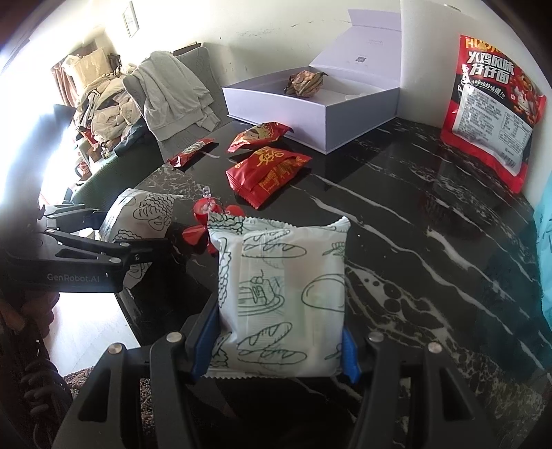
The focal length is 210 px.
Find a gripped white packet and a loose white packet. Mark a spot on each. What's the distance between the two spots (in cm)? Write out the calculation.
Gripped white packet: at (279, 283), depth: about 9.3 cm
Loose white packet: at (141, 214), depth: about 14.4 cm
Gap in the image plane: about 11.4 cm
Depth gap = 14.4 - 9.3 = 5.1 cm
Total distance = sqrt(gap in the image plane^2 + depth gap^2) = sqrt(11.4^2 + 5.1^2) = 12.5 cm
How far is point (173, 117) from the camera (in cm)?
68.6
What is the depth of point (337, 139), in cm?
21.7
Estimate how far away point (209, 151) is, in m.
0.263
